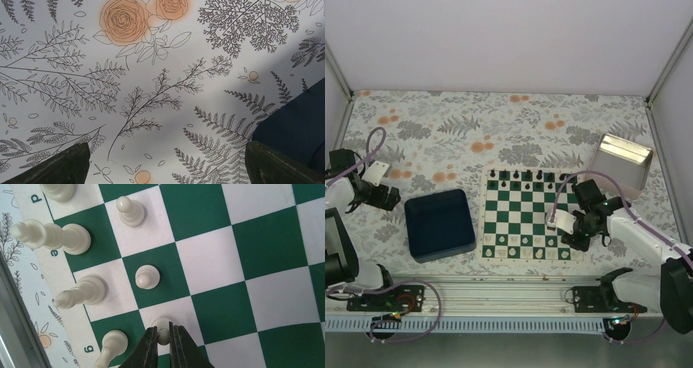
200 millimetres — is pixel (x=283, y=214) closer than that to the camera?

yes

What's the camera depth reading for the pawn at (x=163, y=321)? A rough figure will do.

112 millimetres

what is distance of pixel (x=9, y=311) to the camera
A rough figure will do.

130 millimetres

